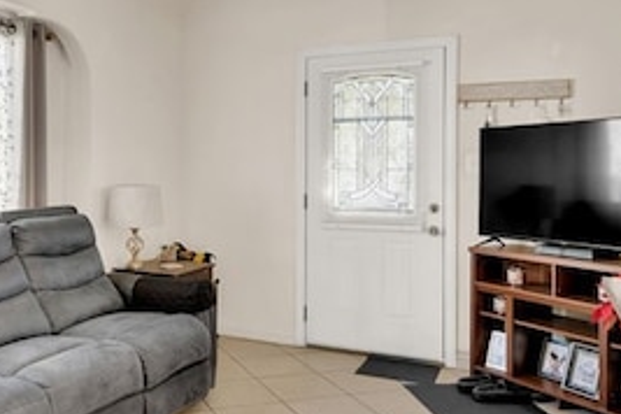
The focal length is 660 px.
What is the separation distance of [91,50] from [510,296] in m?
2.95

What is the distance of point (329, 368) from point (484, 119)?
6.23 ft

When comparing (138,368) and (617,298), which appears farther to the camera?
(138,368)

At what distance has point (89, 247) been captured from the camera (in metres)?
3.73

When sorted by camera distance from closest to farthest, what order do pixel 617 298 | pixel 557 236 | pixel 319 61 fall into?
pixel 617 298 < pixel 557 236 < pixel 319 61

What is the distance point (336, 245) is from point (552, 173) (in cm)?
152

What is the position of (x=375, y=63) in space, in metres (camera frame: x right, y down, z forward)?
(0.41, -0.98, 4.66)

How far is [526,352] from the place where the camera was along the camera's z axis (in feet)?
13.5

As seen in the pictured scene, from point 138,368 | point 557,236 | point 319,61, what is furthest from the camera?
point 319,61

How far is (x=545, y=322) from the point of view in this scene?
398cm

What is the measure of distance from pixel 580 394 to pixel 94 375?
8.39 ft

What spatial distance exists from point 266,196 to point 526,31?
2.03m

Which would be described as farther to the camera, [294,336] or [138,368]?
[294,336]

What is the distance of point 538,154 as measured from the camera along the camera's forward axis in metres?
4.02

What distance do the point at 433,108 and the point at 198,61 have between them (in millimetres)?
1834

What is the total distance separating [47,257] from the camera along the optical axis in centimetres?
340

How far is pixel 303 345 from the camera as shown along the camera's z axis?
193 inches

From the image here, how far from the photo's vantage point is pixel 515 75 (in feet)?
14.4

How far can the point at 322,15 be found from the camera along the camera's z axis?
15.7 ft

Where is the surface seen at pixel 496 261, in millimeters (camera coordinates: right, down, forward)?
(1100, 337, 4281)

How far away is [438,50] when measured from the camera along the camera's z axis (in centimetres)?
453

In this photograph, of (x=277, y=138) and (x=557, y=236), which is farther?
(x=277, y=138)

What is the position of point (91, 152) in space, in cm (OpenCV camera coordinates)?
(-143, -36, 411)
